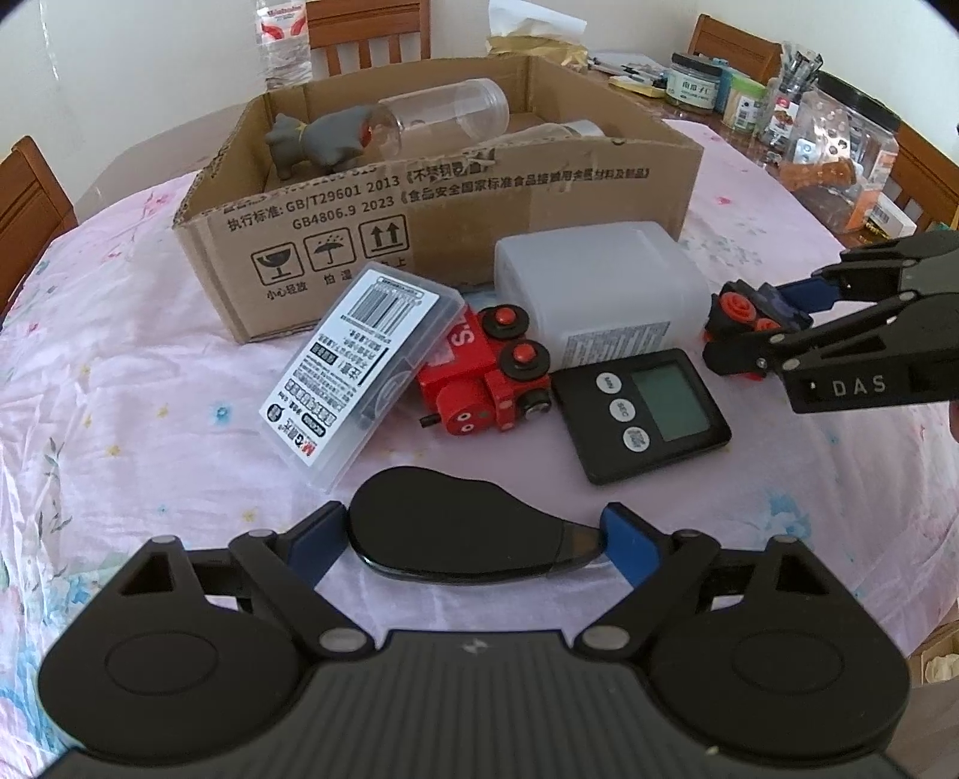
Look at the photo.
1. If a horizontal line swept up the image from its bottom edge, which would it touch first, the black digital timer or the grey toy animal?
the black digital timer
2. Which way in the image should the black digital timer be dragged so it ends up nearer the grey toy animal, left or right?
left
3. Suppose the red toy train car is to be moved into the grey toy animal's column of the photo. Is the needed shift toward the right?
no
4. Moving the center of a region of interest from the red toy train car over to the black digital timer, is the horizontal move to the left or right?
right
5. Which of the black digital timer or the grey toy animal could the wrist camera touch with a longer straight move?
the grey toy animal
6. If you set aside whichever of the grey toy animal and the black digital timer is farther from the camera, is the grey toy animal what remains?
no
